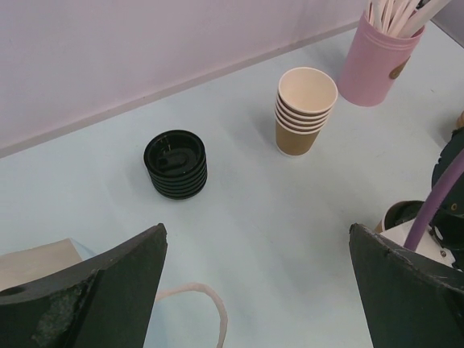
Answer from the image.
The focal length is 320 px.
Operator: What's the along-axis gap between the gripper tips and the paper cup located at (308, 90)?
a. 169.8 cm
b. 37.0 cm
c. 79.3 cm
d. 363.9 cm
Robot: b. 37.0 cm
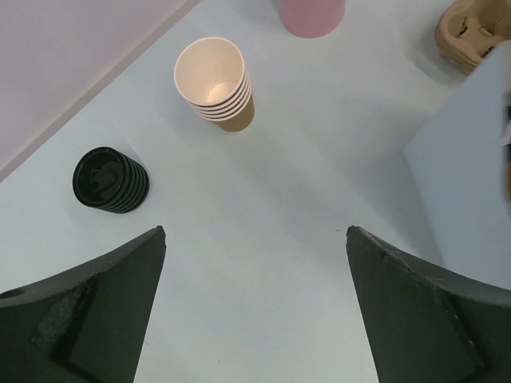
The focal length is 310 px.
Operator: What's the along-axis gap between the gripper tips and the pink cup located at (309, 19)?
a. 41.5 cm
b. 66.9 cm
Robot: a. 41.5 cm
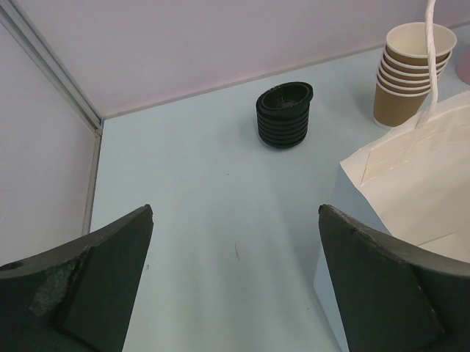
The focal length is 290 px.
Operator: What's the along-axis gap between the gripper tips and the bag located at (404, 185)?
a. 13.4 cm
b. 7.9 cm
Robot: b. 7.9 cm
